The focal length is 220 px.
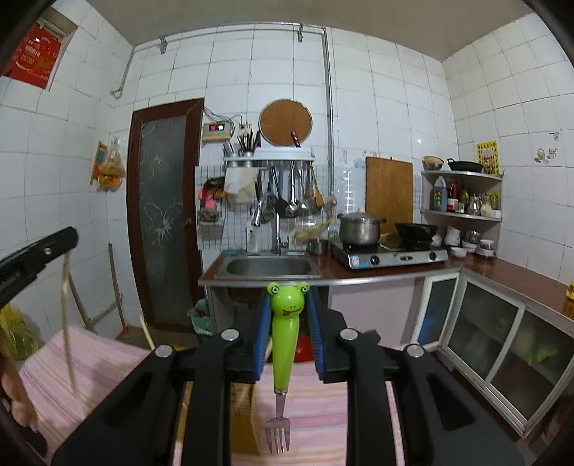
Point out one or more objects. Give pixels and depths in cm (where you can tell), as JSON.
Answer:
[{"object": "frog-handled fork", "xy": [283, 333], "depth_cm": 10.8}, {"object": "pink-clothed tabletop", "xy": [316, 412], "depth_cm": 30.0}, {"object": "brown wooden counter", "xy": [502, 272]}, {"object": "round steel sink", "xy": [269, 267], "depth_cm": 117.5}, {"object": "dark glass door", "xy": [165, 214]}, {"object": "flat steel gas stove", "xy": [394, 257], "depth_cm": 108.9}]

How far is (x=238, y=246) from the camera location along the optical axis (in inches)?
59.45

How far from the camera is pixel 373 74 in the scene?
1377 mm

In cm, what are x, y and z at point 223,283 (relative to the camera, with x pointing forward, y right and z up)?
(95.4, -29.0, -21.9)

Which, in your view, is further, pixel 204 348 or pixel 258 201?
pixel 258 201

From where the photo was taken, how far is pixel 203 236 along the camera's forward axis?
1490 mm

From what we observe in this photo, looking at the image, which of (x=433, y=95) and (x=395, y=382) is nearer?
(x=395, y=382)

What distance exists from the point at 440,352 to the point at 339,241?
1.14 m

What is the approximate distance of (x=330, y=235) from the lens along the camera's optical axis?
1539 mm

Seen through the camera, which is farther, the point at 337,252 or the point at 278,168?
the point at 278,168

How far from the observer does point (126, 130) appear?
1285mm

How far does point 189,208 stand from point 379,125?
5.070 ft

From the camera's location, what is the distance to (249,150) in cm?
136.2

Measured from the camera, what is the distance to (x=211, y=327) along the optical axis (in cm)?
115.3

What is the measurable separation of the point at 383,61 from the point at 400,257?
1.69 m

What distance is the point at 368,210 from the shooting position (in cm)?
152.1

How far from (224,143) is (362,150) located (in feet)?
3.23

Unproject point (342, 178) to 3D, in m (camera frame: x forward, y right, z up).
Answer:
(1.488, 0.379, 0.397)
